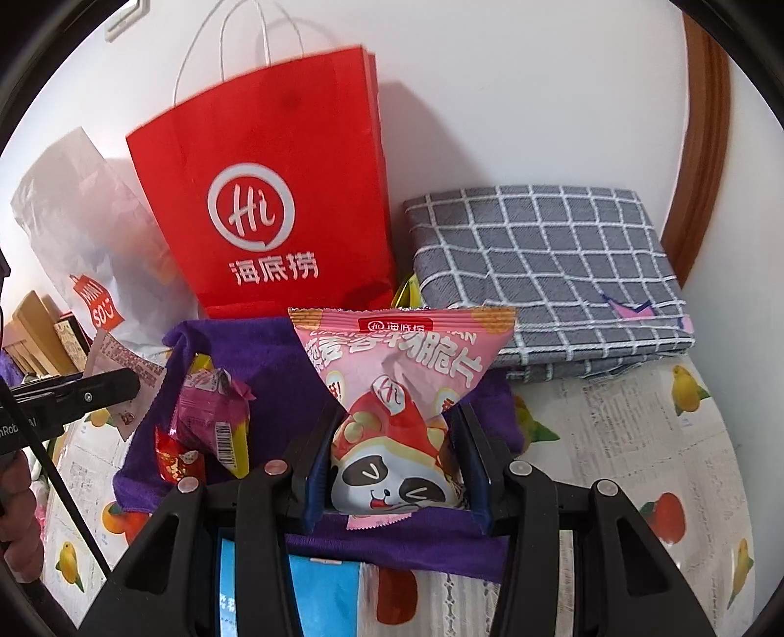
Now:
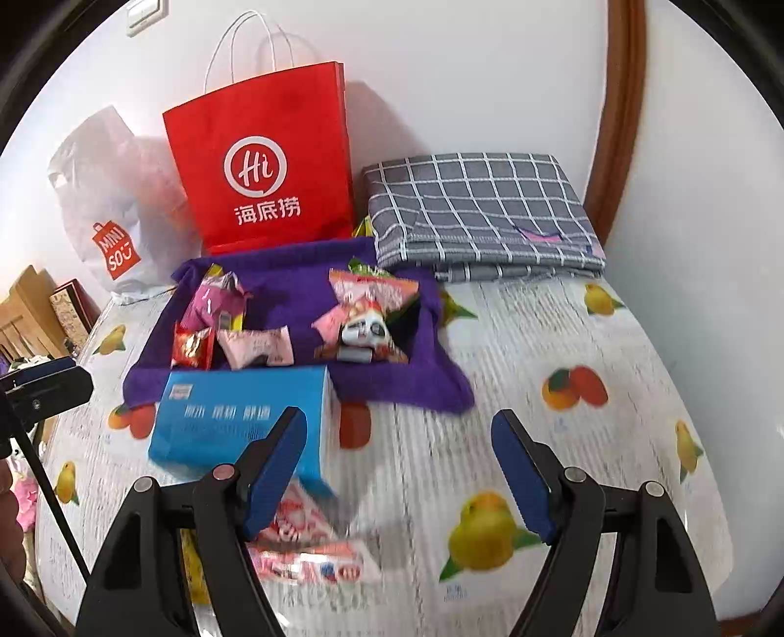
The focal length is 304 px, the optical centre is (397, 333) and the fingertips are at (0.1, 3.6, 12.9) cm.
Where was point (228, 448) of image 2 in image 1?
out of view
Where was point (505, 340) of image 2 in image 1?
[589, 467]
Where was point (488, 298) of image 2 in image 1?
[571, 402]
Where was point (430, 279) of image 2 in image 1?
[503, 390]
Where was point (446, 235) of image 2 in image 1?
[528, 321]
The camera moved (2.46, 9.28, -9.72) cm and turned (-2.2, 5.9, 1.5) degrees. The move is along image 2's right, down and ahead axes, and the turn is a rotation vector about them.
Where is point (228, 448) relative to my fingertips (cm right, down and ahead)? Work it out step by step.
Same point in image 1: out of view, so can't triangulate
Depth ≈ 17.3 cm
Right of the camera ≈ -11.6 cm
Down from the camera ≈ 7.9 cm
From the fingertips = (right, down, depth) - fingertips = (-11.6, 7.9, 17.3) - (0.1, 3.6, 12.9) = (-11.7, 4.3, 4.4) cm
Is that point where the fingertips would close? no
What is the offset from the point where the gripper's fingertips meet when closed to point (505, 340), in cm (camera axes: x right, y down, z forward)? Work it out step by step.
Same point in image 1: (589, 467)
Lens distortion: too large to triangulate
Depth ≈ 30.8 cm
Right of the camera ≈ 11.5 cm
Down from the camera ≈ 0.8 cm
From the fingertips = (right, down, depth) - fingertips = (11.5, 0.8, 30.8) - (0.1, 3.6, 12.9) = (11.4, -2.8, 17.9) cm
Is that point where the fingertips would close? no
